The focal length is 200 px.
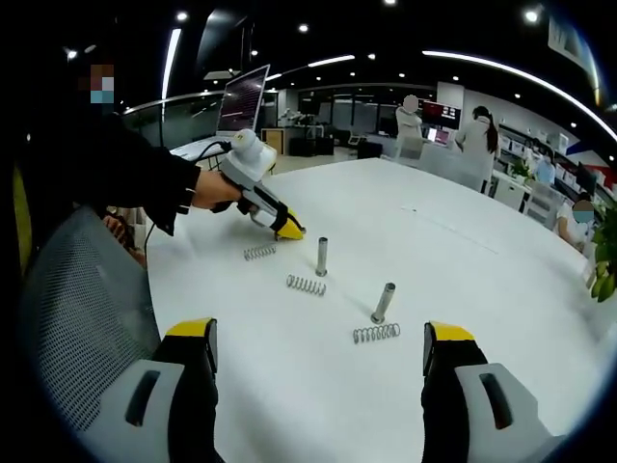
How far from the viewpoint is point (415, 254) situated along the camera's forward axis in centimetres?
34.1

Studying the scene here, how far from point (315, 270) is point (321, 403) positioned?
0.190 metres

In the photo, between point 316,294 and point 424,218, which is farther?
point 424,218

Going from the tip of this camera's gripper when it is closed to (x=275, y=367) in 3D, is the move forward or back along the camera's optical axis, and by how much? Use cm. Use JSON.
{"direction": "forward", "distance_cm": 4.4}

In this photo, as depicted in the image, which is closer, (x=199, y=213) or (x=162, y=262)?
(x=162, y=262)

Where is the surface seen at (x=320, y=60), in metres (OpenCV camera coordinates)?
(0.076, -4.014, 3.413)

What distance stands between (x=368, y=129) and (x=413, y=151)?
3592mm

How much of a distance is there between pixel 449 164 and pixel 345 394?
1.369 m

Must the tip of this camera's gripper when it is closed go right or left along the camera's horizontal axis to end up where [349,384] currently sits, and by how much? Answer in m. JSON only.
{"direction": "right", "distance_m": 0.027}

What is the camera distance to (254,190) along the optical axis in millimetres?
330

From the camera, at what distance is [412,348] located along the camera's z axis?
186mm

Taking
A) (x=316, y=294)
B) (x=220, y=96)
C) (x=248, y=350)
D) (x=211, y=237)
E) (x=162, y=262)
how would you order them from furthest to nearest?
(x=220, y=96), (x=211, y=237), (x=162, y=262), (x=316, y=294), (x=248, y=350)

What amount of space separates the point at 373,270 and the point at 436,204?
426 mm

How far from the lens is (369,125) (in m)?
5.005

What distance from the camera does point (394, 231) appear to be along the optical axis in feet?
1.335

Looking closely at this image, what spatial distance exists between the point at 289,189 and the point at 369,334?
1.594 ft

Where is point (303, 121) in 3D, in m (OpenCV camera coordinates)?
(-0.357, -2.886, 4.604)

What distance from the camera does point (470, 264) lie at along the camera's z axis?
311mm

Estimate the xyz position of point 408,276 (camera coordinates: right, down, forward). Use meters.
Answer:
(0.142, 0.065, 0.291)

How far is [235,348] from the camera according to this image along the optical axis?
18.3 cm

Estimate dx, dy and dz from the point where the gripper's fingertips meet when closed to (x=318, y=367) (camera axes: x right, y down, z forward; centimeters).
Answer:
(-0.3, 7.1, 4.8)

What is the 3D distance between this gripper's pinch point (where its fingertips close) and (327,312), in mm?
115

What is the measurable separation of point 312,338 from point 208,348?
14.7 centimetres

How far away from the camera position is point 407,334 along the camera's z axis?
20.3 cm

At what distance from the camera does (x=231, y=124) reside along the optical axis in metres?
0.609

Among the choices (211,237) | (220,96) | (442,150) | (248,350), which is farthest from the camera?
(220,96)

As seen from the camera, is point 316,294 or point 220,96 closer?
point 316,294
